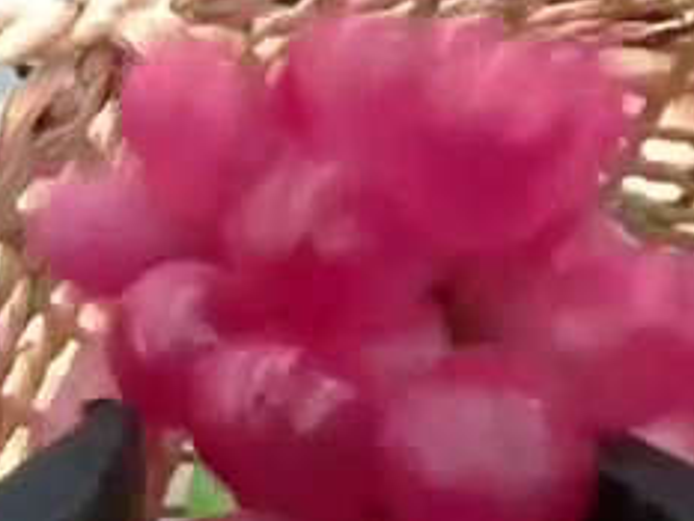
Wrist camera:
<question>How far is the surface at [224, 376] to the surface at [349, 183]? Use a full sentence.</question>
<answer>Going straight from the surface at [224, 376] to the surface at [349, 183] covers 2 centimetres.</answer>
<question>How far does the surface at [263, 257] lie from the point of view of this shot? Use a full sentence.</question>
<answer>The camera sees the surface at [263, 257] at a depth of 10 centimetres.</answer>
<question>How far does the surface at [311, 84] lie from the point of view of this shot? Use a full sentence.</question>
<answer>The distance from the camera to the surface at [311, 84] is 10 centimetres.</answer>
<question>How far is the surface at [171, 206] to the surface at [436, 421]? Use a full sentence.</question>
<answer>Going straight from the surface at [171, 206] to the surface at [436, 421] covers 4 centimetres.</answer>
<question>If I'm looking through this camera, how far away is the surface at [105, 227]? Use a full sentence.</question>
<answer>The camera sees the surface at [105, 227] at a depth of 11 centimetres.</answer>
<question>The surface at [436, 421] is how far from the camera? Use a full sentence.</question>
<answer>By my estimate, the surface at [436, 421] is 9 centimetres from the camera.</answer>
